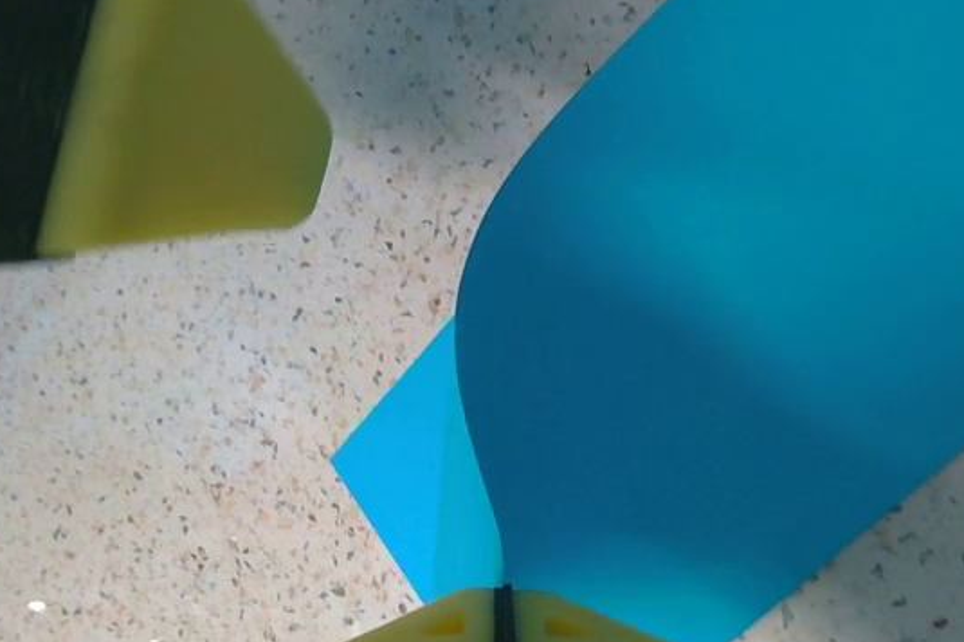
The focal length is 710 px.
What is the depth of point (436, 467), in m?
0.173
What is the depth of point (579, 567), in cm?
15.0
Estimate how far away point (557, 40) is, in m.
0.172
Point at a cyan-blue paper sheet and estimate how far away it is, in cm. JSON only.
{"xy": [768, 276], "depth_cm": 13.9}
